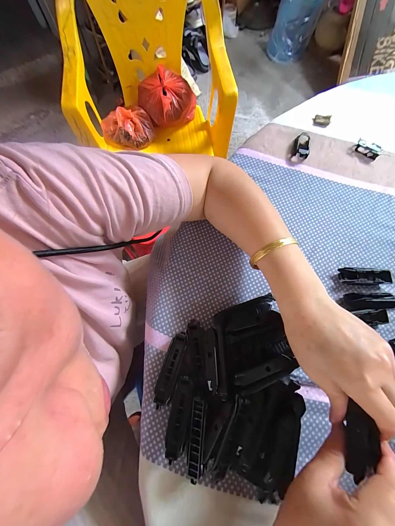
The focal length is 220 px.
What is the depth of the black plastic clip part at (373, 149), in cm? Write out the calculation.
Edges: (359, 139), (388, 155)
Physical size ~ 5.4 cm
Size in the image = sqrt((388 - 359)**2 + (155 - 139)**2) = 33 px
Distance from the camera = focal length * physical size / size in the image = 220 * 5.4 / 33 = 36.0 cm
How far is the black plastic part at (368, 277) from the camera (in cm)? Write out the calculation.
Edges: (337, 275), (392, 278)
Physical size ~ 7.4 cm
Size in the image = sqrt((392 - 337)**2 + (278 - 275)**2) = 55 px
Distance from the camera = focal length * physical size / size in the image = 220 * 7.4 / 55 = 29.6 cm
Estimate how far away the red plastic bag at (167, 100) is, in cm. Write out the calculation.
Edges: (148, 75), (186, 123)
Physical size ~ 24.2 cm
Size in the image = sqrt((186 - 148)**2 + (123 - 75)**2) = 61 px
Distance from the camera = focal length * physical size / size in the image = 220 * 24.2 / 61 = 87.3 cm
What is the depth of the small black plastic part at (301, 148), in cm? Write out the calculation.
Edges: (306, 132), (301, 160)
Physical size ~ 4.7 cm
Size in the image = sqrt((306 - 301)**2 + (160 - 132)**2) = 28 px
Distance from the camera = focal length * physical size / size in the image = 220 * 4.7 / 28 = 36.9 cm
